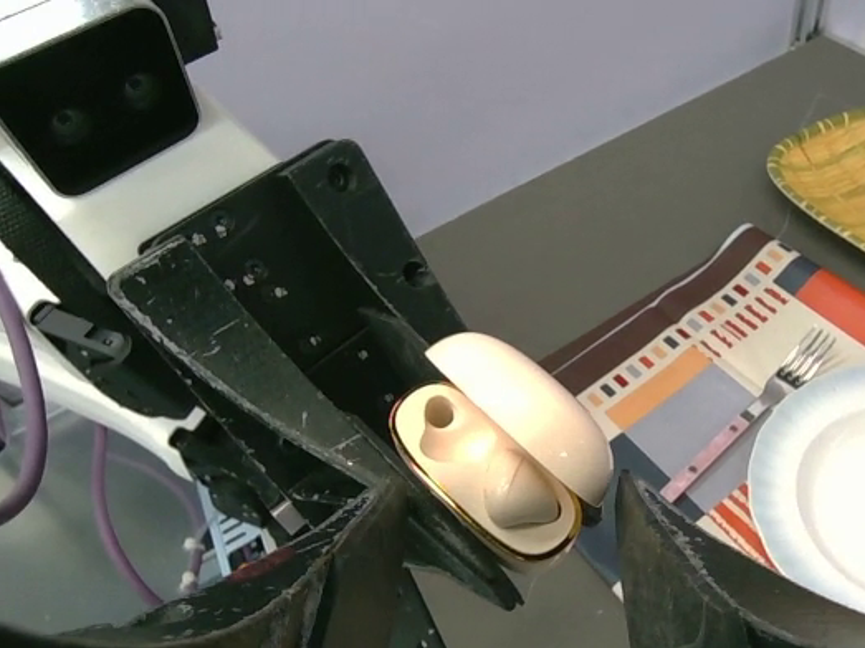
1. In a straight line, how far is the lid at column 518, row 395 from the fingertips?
Distance is 2.2cm.
